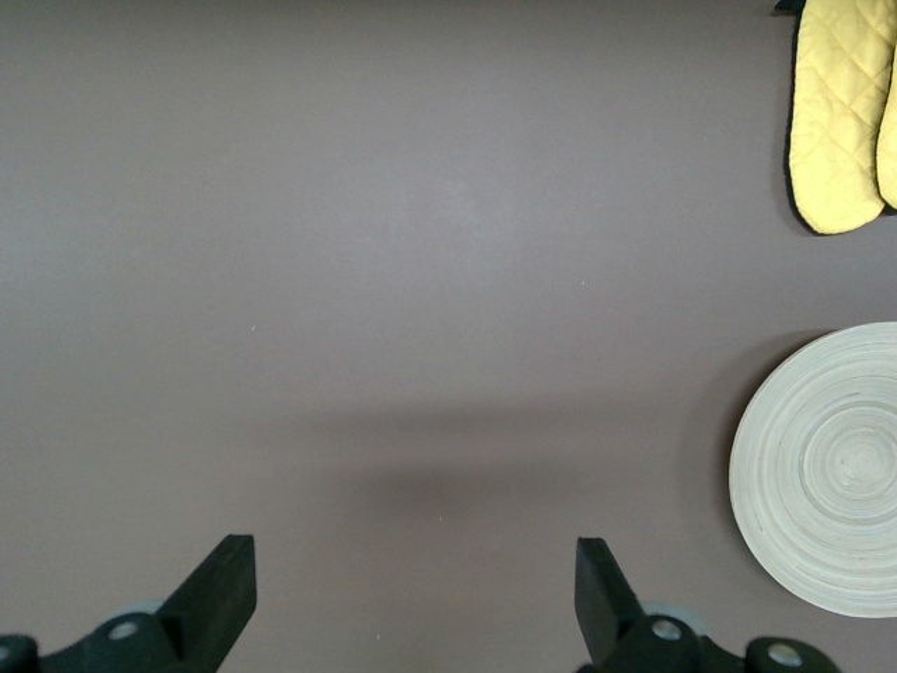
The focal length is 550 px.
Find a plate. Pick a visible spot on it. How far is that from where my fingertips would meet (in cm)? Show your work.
Where the fingertips would meet: pixel (418, 548), depth ≈ 16.4 cm
Plate: pixel (815, 452), depth ≈ 54.5 cm
Ahead = object depth - fingertip depth = 54.5 - 16.4 = 38.1 cm
Right of the fingertips ≈ 37.7 cm
Down from the fingertips ≈ 4.9 cm
Straight-line distance = sqrt(ahead^2 + right^2 + down^2) = sqrt(38.1^2 + 37.7^2 + 4.9^2) = 53.8 cm
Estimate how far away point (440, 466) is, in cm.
56.8
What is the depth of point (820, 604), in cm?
55.3
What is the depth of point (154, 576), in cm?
58.7
